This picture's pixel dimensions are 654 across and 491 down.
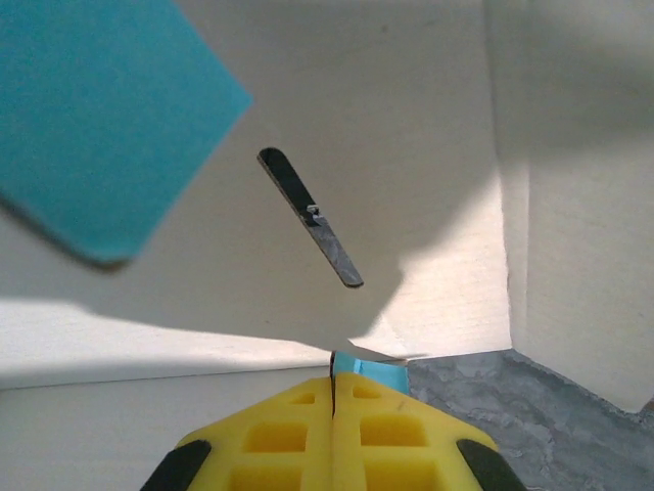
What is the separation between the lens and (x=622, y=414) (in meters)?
0.19

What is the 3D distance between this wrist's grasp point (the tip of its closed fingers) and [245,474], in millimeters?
37

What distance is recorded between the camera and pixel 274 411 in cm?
7.4

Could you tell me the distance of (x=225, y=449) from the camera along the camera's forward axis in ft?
0.20

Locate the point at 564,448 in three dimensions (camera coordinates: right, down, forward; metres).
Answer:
(0.116, 0.100, 0.194)

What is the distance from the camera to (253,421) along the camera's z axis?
71 millimetres

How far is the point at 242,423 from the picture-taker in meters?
0.07

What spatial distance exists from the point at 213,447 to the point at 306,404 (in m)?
0.02

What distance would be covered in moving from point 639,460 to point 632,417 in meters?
0.02

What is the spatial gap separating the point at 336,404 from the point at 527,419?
17.5 centimetres

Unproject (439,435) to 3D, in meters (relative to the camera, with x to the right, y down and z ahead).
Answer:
(0.018, 0.031, 0.065)

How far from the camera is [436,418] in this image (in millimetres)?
70

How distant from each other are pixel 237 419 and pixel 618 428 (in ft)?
0.66

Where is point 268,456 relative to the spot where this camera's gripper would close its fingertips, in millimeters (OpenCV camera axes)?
(-10, -4, -34)

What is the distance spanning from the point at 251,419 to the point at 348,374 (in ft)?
0.09

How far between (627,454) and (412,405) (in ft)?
0.58

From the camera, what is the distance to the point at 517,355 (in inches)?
8.53

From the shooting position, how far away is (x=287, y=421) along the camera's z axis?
71 mm

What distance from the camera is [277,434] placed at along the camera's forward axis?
7.2 centimetres

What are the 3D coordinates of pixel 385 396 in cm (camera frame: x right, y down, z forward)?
(1.1, 3.0, 7.9)
